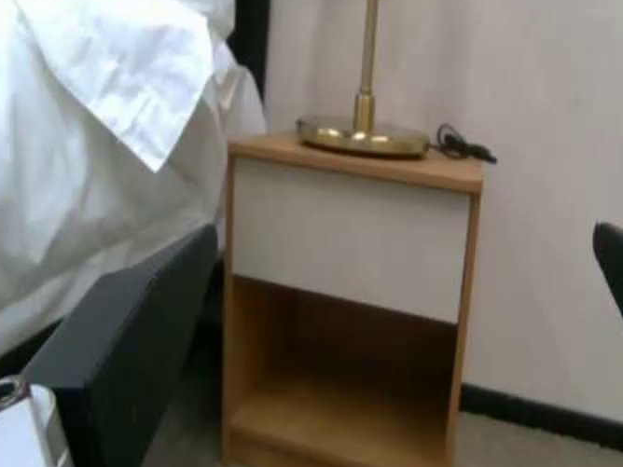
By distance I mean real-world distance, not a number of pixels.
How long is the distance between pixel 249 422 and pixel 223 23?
21.92 inches

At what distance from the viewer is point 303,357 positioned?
3.343 ft

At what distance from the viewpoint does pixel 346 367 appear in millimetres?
988

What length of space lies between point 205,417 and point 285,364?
175 millimetres

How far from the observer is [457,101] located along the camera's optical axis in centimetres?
90.9

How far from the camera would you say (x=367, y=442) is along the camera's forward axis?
2.597 ft

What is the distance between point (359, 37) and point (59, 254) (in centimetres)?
68.0

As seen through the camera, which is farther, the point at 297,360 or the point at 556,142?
the point at 297,360

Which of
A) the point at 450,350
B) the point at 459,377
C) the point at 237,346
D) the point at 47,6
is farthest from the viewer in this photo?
the point at 450,350

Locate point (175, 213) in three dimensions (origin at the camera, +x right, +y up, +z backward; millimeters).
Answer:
(-172, 19, -615)

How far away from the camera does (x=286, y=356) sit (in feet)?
3.332

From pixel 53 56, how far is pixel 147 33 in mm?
88

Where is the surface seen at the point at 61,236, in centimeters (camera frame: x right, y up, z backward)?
(-23.7, -0.2, -46.8)

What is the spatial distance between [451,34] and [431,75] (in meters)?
0.072

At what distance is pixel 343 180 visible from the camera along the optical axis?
67.5 centimetres

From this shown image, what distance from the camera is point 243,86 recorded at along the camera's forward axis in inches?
37.72

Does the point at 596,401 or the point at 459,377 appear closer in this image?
the point at 459,377

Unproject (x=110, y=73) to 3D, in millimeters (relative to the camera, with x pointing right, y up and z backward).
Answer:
(-197, 119, -478)

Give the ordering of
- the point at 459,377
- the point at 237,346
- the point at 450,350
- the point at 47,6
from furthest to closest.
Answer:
the point at 450,350 > the point at 237,346 > the point at 459,377 > the point at 47,6

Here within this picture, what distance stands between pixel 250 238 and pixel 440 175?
309 millimetres

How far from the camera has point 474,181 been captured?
60.9cm

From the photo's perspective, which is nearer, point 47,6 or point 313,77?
point 47,6

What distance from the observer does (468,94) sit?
2.952 feet
